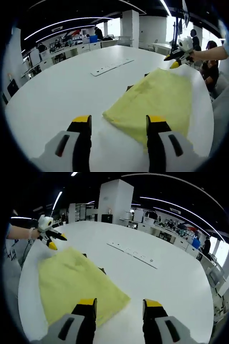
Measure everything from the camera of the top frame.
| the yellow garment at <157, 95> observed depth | 21.8 cm |
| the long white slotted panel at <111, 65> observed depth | 41.1 cm |
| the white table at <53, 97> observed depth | 22.0 cm |
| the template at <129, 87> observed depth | 25.4 cm |
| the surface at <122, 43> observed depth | 254.3 cm |
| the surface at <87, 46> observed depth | 190.6 cm |
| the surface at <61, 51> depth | 165.4 cm |
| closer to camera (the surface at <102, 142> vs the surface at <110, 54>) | the surface at <102, 142> |
